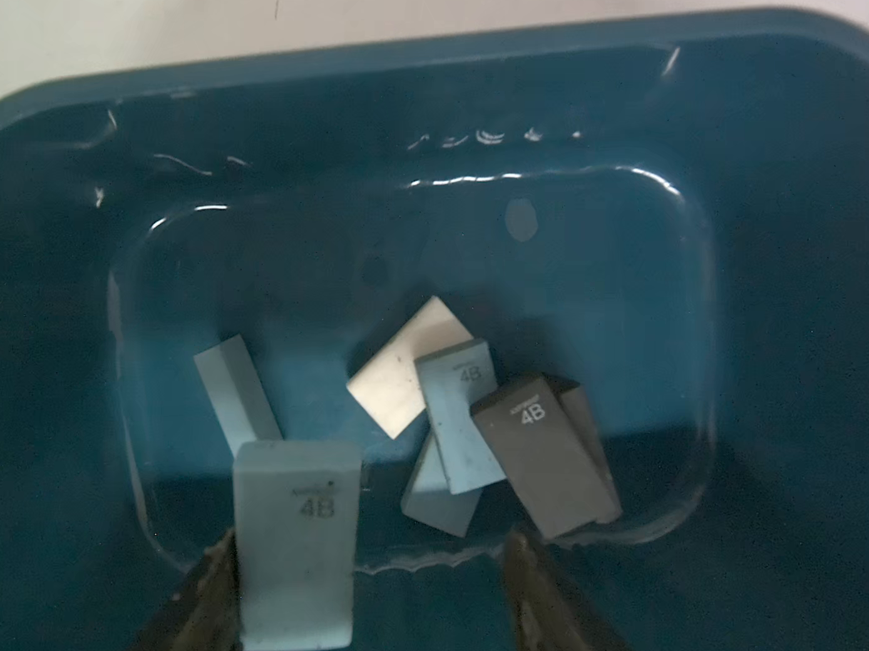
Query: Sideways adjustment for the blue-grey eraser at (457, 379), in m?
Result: Right: 0.026 m
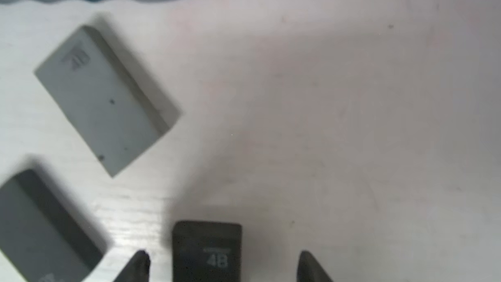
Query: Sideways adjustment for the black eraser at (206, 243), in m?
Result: Left: 0.005 m
